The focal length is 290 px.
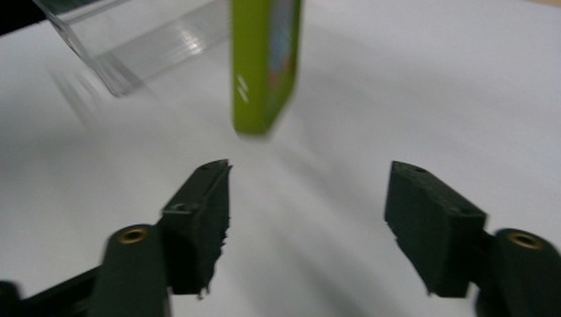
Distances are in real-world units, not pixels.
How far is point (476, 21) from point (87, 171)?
0.36 metres

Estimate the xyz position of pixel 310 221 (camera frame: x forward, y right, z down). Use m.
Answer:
(0.168, 0.018, 0.036)

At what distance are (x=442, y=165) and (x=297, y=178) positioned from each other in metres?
0.09

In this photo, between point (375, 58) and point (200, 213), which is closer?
point (200, 213)

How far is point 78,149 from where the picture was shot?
0.23m

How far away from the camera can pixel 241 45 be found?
8.6cm

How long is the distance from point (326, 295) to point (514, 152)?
0.480 feet

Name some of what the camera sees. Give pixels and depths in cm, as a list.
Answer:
- rack (131, 40): 27.8 cm

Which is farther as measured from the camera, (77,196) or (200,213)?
(77,196)

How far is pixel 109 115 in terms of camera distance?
0.825 ft

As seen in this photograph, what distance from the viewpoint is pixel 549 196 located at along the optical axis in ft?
0.52

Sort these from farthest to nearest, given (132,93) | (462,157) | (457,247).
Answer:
(132,93)
(462,157)
(457,247)

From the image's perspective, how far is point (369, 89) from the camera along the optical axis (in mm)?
229

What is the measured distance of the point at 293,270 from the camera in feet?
0.50

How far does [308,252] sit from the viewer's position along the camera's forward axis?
15.7cm

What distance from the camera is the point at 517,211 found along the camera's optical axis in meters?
0.15

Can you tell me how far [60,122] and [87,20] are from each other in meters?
0.09

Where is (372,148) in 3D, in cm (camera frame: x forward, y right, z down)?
(19.3, 6.3, -0.7)
